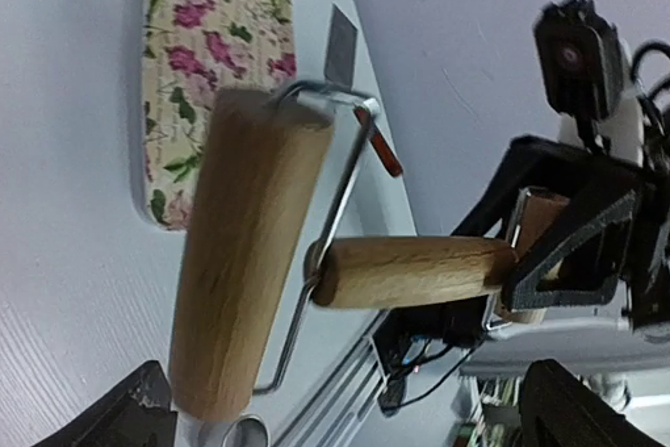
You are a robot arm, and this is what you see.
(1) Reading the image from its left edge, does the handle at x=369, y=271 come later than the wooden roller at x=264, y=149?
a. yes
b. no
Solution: a
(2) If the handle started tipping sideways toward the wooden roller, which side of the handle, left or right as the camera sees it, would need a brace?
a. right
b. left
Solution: b
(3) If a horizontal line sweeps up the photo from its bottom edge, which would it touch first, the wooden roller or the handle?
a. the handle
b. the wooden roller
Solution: a
